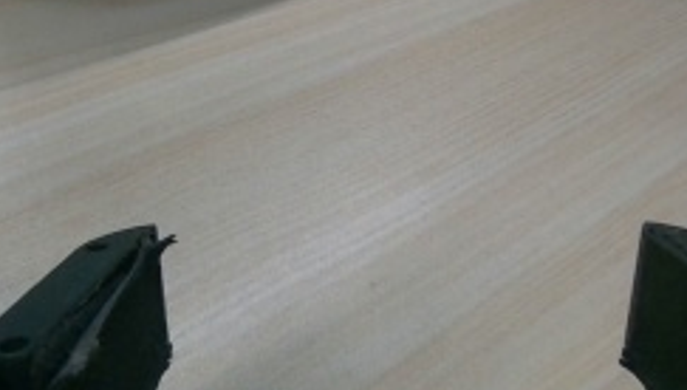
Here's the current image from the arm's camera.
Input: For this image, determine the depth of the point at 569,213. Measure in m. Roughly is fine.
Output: Close to 0.18 meters.
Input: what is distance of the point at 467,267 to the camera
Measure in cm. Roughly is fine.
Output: That's 16 centimeters.
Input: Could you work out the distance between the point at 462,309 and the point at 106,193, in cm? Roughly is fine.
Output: About 9 centimeters.
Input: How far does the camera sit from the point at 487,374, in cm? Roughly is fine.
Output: Its depth is about 15 centimeters.
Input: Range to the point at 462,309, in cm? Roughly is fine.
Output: Somewhere near 16 centimeters.
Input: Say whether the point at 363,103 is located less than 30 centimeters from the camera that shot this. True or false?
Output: True
